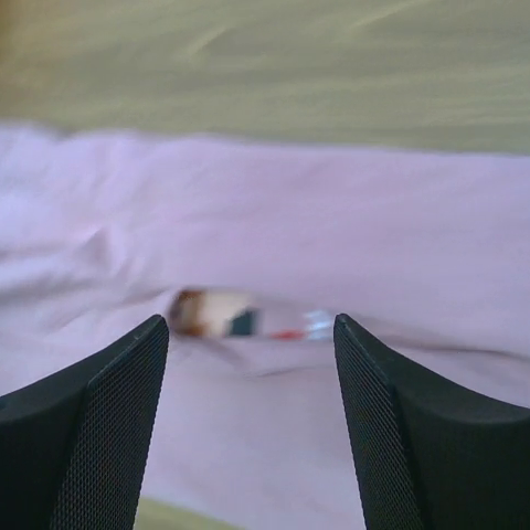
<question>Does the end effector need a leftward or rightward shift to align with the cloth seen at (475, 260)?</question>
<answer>right</answer>
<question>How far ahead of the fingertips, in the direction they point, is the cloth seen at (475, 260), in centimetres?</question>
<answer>6.8</answer>
